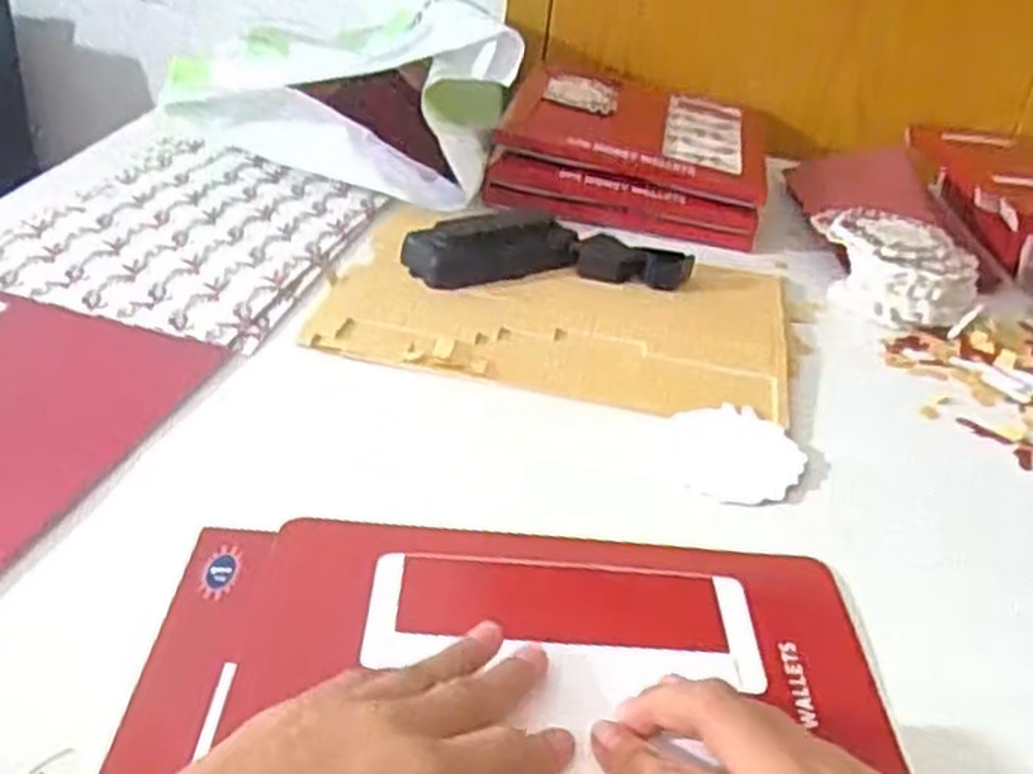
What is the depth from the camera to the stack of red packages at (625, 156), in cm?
74.2
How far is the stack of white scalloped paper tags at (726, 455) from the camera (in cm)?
47.0
